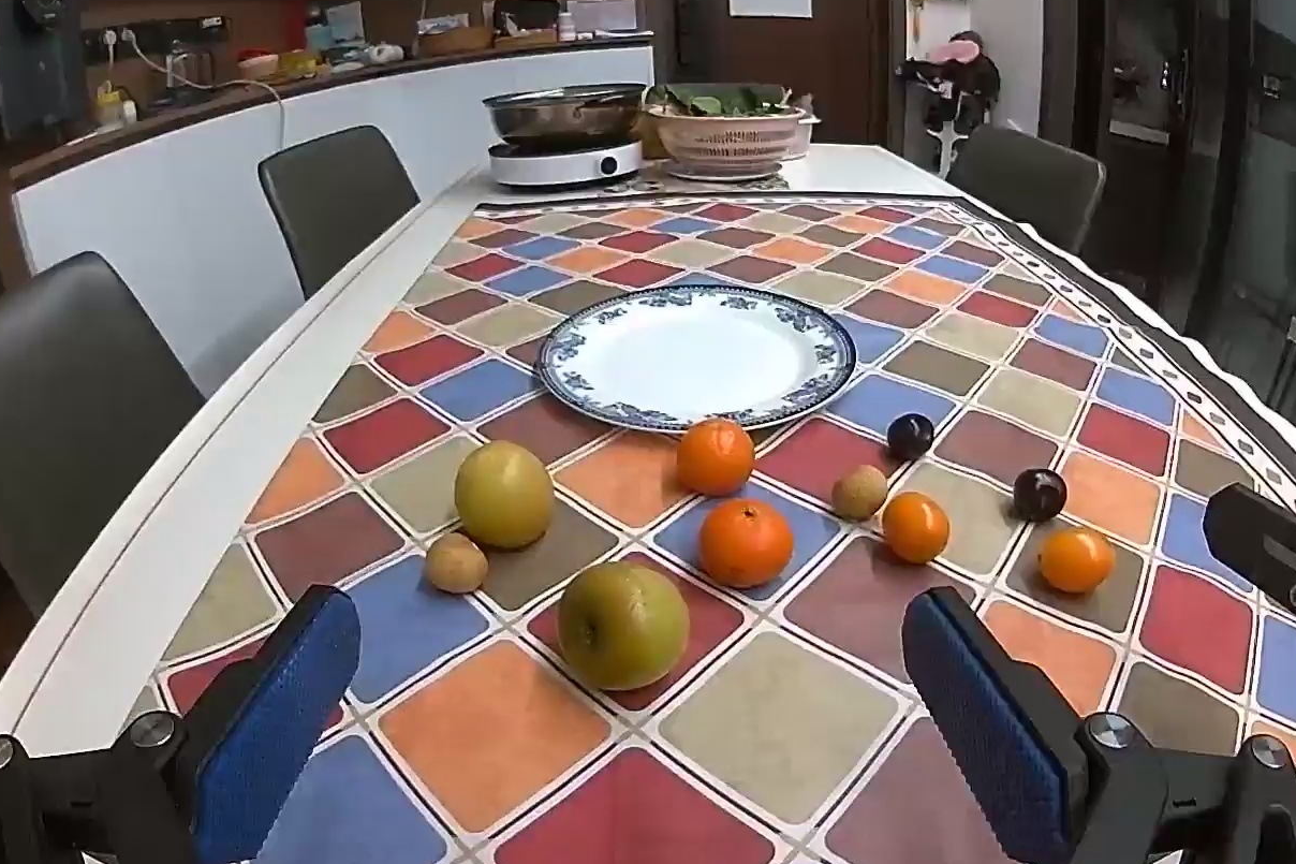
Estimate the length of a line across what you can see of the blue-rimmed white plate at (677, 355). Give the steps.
Real span: about 21.8 cm
Edges: (536, 366), (854, 348)
Span in pixels = sqrt((854 - 536)^2 + (366 - 348)^2) = 319 px
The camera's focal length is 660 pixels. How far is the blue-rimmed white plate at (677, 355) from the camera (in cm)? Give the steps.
Distance from the camera = focal length * real span / span in pixels = 660 * 21.8 / 319 = 45.1 cm
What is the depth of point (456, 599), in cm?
27.9
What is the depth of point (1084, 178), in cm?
71.5
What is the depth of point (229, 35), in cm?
149.0
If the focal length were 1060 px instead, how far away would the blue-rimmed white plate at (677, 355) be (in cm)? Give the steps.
Distance from the camera = focal length * real span / span in pixels = 1060 * 21.8 / 319 = 72.4 cm
